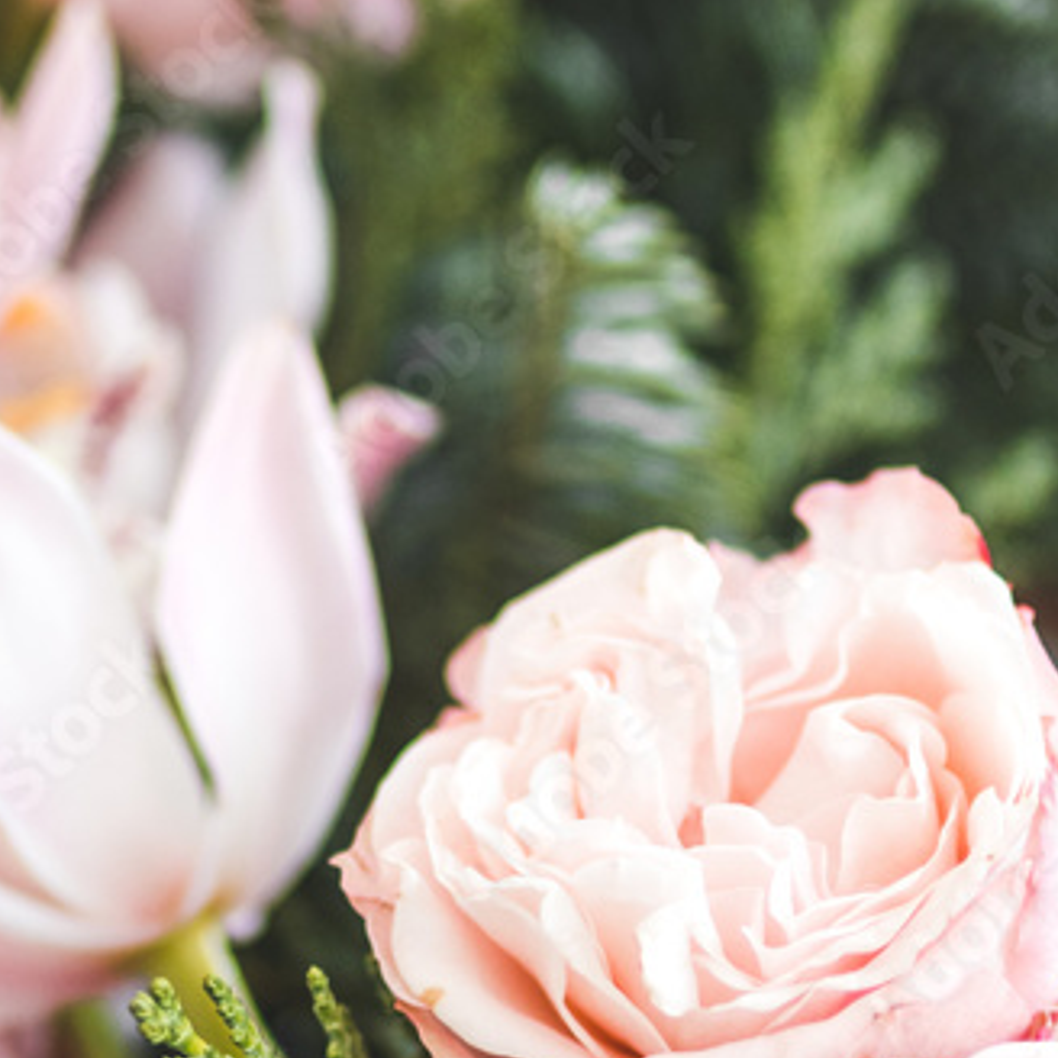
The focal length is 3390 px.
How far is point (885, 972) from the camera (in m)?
0.257
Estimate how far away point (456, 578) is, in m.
0.379
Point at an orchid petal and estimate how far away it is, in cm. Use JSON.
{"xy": [269, 611], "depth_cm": 31.3}
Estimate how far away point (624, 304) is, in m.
0.359
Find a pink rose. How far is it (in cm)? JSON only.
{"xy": [737, 840], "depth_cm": 26.4}
